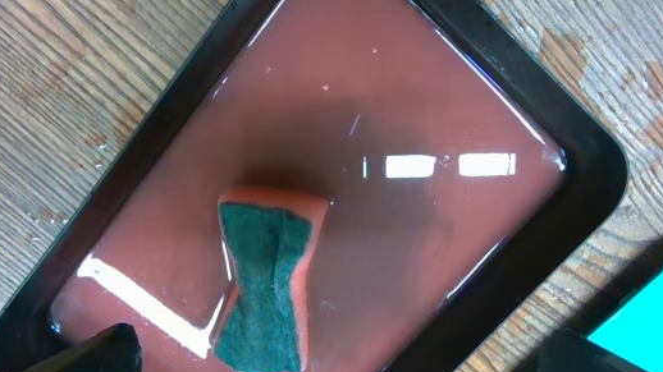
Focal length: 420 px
What is the distance between the green-and-orange sponge seen at (266, 283) and the point at (364, 136), measured point to point (centimeters)? Reply in plain English. roughly 8.8 cm
8 cm: is the green-and-orange sponge seen at (266, 283) farther than that from the camera? Yep
In this picture, how far from the camera is the point at (151, 308) (centimeters)? Reply in plain English. I'd say 23.0 cm.
So how far away from us is the point at (33, 341) in this picture (centimeters)? Reply in plain English. 21.5 cm.
Farther one, the point at (371, 1) or the point at (447, 306)? Reply in plain English. That's the point at (447, 306).
